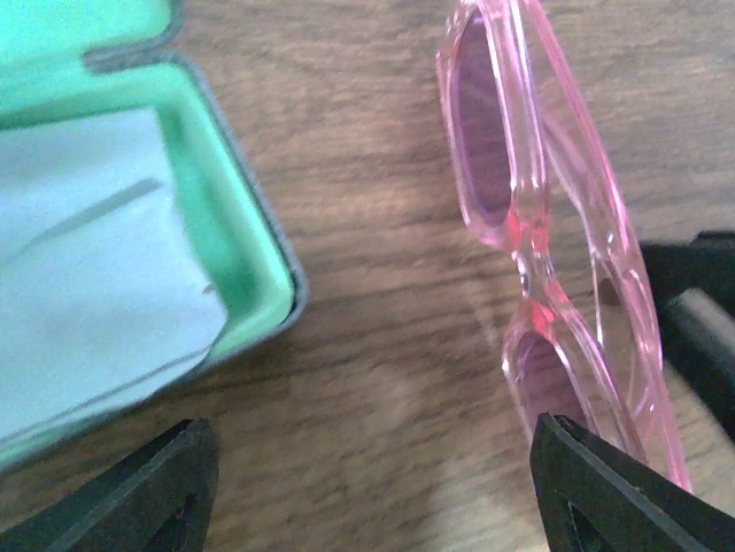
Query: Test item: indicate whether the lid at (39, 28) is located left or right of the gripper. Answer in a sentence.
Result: Aligning the TCP with the lid at (39, 28) requires a shift to the left.
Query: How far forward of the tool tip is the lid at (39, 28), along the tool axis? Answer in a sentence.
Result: Ignoring sideways offset, the lid at (39, 28) is ahead of the fingertips along the gripper's pointing direction by 2.2 centimeters.
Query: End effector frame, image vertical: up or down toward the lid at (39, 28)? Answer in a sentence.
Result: The gripper, to aim squarely at the lid at (39, 28), must move in the image up.
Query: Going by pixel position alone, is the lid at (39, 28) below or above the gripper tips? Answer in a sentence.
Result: In the image, the lid at (39, 28) is above the gripper tips.
